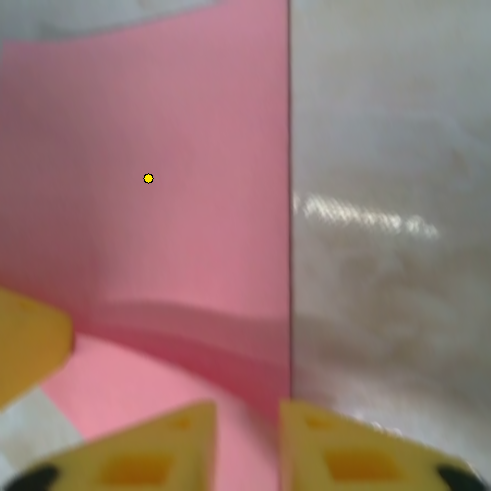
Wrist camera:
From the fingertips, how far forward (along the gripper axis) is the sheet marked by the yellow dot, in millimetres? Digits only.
62

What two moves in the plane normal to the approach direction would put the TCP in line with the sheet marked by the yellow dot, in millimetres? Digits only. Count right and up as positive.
-31, 37

